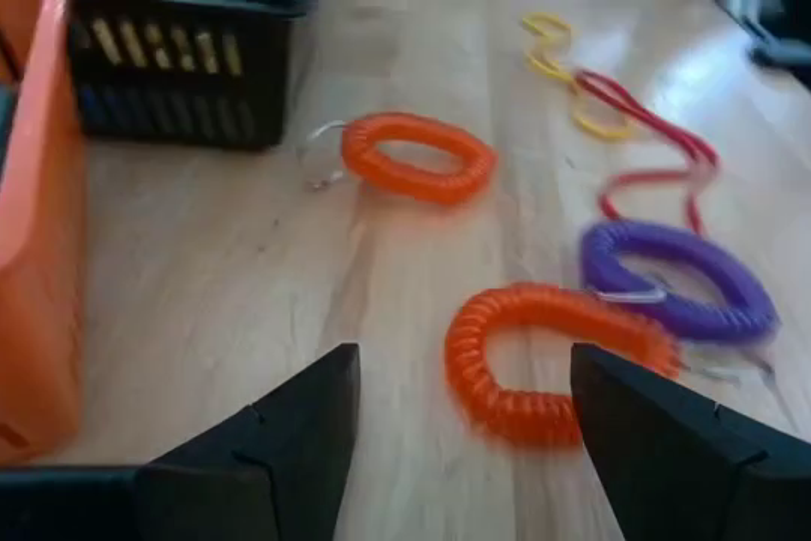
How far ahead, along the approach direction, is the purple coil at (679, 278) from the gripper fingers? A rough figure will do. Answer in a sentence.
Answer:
The remaining forward travel before the fingers are even with the purple coil at (679, 278) is 42 millimetres.
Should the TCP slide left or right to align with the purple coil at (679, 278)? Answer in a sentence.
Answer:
From the hand's current position, the purple coil at (679, 278) is to the right.
